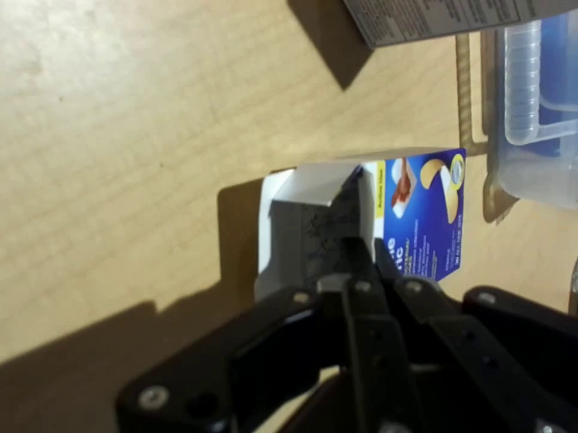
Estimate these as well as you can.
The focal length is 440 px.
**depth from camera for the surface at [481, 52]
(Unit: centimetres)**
About 30.1 centimetres

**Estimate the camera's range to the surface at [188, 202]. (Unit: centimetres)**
About 16.8 centimetres

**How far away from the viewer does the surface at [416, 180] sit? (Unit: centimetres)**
About 19.8 centimetres

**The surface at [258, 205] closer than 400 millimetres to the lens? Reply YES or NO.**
YES

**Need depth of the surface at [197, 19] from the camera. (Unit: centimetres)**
About 15.9 centimetres

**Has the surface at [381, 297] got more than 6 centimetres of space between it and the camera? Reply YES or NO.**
YES

